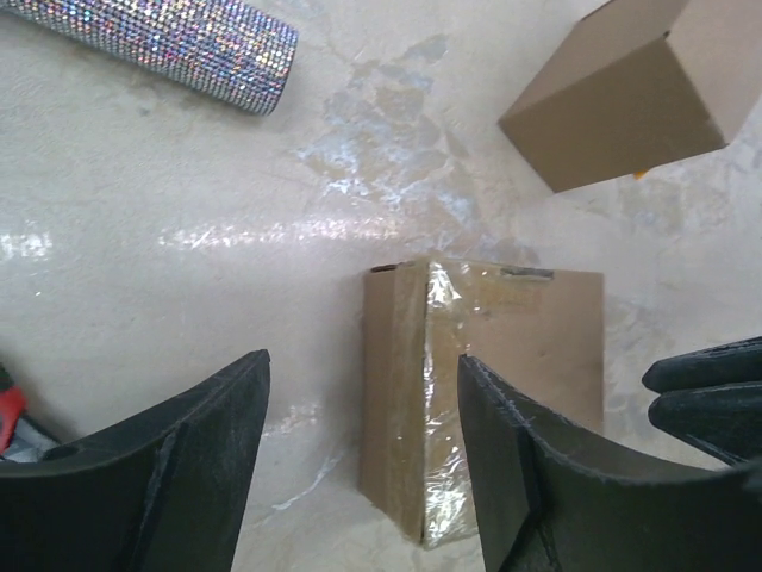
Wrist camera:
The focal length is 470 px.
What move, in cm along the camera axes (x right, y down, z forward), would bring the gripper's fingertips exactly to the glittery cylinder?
(-5.5, -11.7, 2.8)
